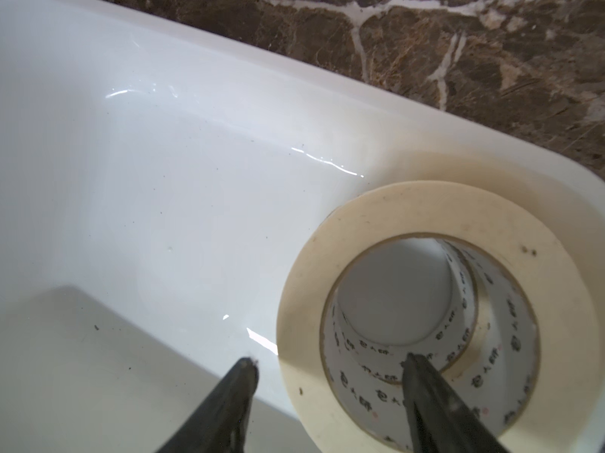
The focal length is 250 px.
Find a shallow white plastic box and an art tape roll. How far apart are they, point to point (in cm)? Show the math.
Shallow white plastic box: pixel (167, 151), depth ≈ 19.6 cm
Art tape roll: pixel (512, 343), depth ≈ 10.4 cm
Offset in the image plane ≈ 22.4 cm
Depth offset = 19.6 − 10.4 = 9.2 cm
Straight-line distance = √(offset in the image plane² + depth offset²) = √(22.4² + 9.2²) = 24.2 cm
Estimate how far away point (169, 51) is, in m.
0.131
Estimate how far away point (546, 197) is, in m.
0.093
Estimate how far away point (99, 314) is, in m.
0.219
